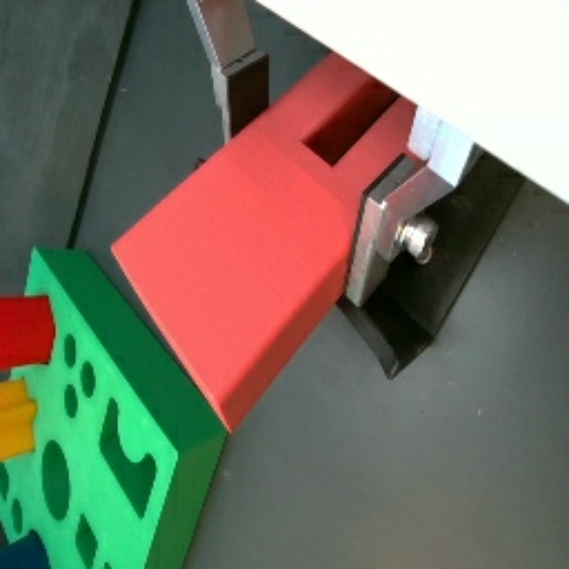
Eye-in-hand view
How far away from the viewer does the point at 532,516 sit (cm)? Answer: 16.1 cm
How far does the point at 107,392 lie from the point of view of this shot (cm)? Answer: 26.1 cm
Find the depth of the point at 254,276. Use cm. Answer: 11.5 cm
Is the point at 72,170 or is the point at 170,145 the farther one from the camera? Answer: The point at 72,170
Find the distance between the point at 552,432 and the camera. Use cm. Answer: 15.7 cm
Estimate the camera's range to the point at 254,212. Use cm. Answer: 13.6 cm
